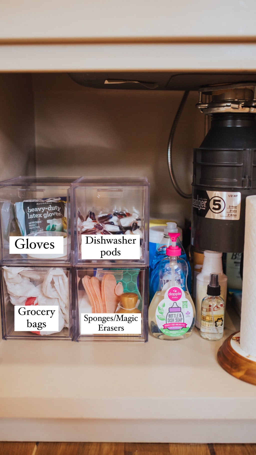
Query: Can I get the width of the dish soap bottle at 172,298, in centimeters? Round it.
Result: Close to 7 centimeters.
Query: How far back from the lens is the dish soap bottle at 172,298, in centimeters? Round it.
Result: About 105 centimeters from the camera.
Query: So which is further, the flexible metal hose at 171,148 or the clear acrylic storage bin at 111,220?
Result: The flexible metal hose, I'd say.
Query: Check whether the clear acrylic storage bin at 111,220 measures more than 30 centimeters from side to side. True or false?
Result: False
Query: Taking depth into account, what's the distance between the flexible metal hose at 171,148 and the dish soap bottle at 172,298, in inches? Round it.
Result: Around 17 inches, point to point.
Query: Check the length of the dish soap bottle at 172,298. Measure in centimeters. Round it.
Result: About 21 centimeters.
